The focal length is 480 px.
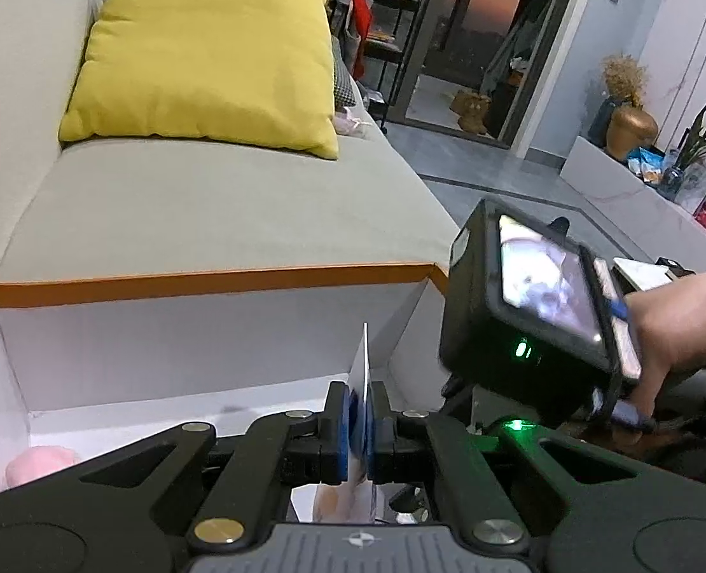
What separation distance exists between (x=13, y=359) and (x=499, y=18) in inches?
161.91

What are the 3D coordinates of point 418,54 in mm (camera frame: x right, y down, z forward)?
(343, -1220, 2296)

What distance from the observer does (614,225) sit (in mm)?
2326

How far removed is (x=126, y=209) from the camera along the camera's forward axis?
19.11 inches

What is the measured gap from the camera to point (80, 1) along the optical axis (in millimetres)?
638

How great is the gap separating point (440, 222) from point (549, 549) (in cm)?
66.3

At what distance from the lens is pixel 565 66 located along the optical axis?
95.50 inches

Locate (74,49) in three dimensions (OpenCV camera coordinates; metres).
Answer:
(-0.445, -0.377, 0.602)

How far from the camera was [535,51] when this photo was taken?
2.566 metres

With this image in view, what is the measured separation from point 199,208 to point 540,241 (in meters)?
0.433

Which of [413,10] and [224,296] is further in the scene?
[413,10]

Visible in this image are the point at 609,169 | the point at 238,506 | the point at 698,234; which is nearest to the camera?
the point at 238,506

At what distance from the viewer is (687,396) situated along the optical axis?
0.183m

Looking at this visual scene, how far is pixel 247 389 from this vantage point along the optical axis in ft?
1.082

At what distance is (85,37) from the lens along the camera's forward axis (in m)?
0.649

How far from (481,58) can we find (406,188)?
342.0 cm

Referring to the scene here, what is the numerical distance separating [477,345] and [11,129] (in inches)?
21.16

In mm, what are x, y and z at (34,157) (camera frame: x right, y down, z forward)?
(-392, -158, 478)

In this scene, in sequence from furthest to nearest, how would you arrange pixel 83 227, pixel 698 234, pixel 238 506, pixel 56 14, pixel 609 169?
1. pixel 609 169
2. pixel 698 234
3. pixel 56 14
4. pixel 83 227
5. pixel 238 506

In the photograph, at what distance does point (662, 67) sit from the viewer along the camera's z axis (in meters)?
2.151

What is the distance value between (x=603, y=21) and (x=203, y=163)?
274.5cm

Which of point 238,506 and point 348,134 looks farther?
point 348,134

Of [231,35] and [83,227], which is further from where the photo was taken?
[231,35]
